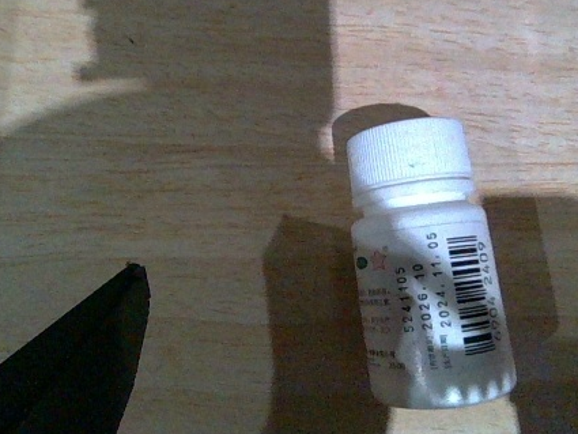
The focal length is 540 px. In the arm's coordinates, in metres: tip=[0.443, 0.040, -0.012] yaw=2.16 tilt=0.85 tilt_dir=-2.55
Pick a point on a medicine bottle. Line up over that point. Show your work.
Medicine bottle: at (430, 295)
Spot straight below the gripper: (359, 291)
Offset right in the picture: about 0.013 m
Offset up in the picture: about -0.002 m
Picture right, in the arm's axes = (cos(yaw), sin(yaw)) = (cos(2.16), sin(2.16)) = (-0.556, 0.831)
Picture up, in the arm's axes = (-sin(yaw), cos(yaw)) = (-0.831, -0.556)
Move = offset right * picture right + offset up * picture up = 0.013 * (-0.556, 0.831) + (-0.002) * (-0.831, -0.556) = (-0.006, 0.012) m
Target = tip + move = (0.443, 0.040) + (-0.006, 0.012) = (0.437, 0.052) m
Distance to move = sqrt((-0.006)^2 + 0.012^2) = 0.013 m
Already lined up (within 0.02 m)? 0.013 < 0.02, so yes
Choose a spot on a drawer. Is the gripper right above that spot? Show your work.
Drawer: at (157, 37)
Spot straight below the gripper: (359, 291)
Offset right in the picture: about -0.052 m
Offset up in the picture: about 0.066 m
Picture right, in the arm's axes = (cos(yaw), sin(yaw)) = (cos(2.16), sin(2.16)) = (-0.556, 0.831)
Picture up, in the arm's axes = (-sin(yaw), cos(yaw)) = (-0.831, -0.556)
Move = offset right * picture right + offset up * picture up = -0.052 * (-0.556, 0.831) + 0.066 * (-0.831, -0.556) = (-0.026, -0.080) m
Target = tip + move = (0.443, 0.040) + (-0.026, -0.080) = (0.417, -0.040) m
Distance to move = sqrt((-0.026)^2 + (-0.080)^2) = 0.084 m
Lined up (within 0.02 m)? 0.084 >= 0.02, so no
